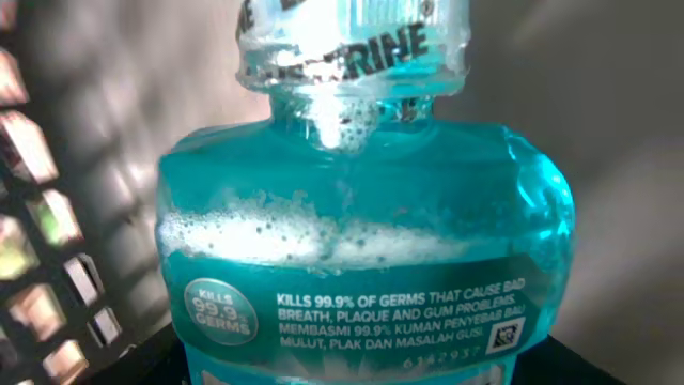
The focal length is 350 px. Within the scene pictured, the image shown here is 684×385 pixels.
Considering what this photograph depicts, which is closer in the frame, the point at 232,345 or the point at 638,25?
the point at 232,345

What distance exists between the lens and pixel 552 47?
0.400 ft

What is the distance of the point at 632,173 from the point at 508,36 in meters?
0.07

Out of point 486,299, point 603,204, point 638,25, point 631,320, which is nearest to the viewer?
point 486,299

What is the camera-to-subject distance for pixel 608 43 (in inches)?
4.66

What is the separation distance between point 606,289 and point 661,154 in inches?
2.58

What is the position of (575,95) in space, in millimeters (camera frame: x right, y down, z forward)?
(85, -36, 127)

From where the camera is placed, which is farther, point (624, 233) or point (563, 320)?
point (563, 320)

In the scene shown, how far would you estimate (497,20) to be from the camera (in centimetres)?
12.2

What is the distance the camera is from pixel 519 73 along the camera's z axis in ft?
0.42

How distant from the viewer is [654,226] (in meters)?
0.14

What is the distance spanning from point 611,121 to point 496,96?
4.4 centimetres

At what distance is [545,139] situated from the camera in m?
0.14

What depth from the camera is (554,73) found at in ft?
0.41

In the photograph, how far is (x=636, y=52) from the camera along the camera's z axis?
0.388 feet

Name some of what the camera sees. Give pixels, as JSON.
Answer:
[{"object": "blue mouthwash bottle", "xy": [363, 246]}]

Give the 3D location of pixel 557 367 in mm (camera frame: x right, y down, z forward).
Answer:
(37, 30, 60)
